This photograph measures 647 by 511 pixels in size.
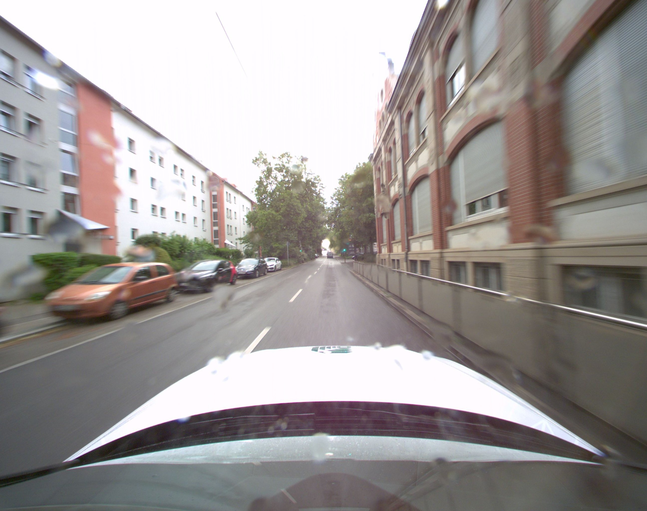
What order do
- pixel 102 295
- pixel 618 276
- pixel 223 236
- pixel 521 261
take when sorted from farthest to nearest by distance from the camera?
1. pixel 223 236
2. pixel 102 295
3. pixel 521 261
4. pixel 618 276

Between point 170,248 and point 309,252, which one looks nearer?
point 170,248

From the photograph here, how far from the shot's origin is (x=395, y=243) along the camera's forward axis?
16.7 m

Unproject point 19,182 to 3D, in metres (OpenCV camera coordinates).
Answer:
(-16.51, -3.81, 12.96)

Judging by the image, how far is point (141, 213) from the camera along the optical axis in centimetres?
2251

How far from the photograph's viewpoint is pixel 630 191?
364 cm

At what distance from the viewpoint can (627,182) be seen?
3.61m

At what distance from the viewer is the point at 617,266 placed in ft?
12.5

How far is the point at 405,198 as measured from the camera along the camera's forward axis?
13.9 meters

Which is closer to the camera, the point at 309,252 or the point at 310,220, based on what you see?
the point at 310,220

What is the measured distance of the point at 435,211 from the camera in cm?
981

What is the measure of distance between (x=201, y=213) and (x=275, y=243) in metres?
11.6

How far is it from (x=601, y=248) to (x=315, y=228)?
61.5 meters

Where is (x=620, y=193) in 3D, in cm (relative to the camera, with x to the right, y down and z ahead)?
(453, -92, 375)

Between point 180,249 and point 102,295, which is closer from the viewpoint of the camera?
point 102,295

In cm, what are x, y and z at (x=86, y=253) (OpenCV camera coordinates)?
(-1609, -3, 1612)

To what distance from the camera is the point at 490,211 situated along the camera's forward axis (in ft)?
23.3

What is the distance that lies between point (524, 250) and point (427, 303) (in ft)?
7.78

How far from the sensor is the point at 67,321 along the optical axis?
20.4 ft

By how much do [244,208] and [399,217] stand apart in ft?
135

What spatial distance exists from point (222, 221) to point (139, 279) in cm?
3044

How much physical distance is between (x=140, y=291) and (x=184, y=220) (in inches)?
1002

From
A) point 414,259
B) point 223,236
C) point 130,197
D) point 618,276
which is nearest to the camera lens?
point 618,276
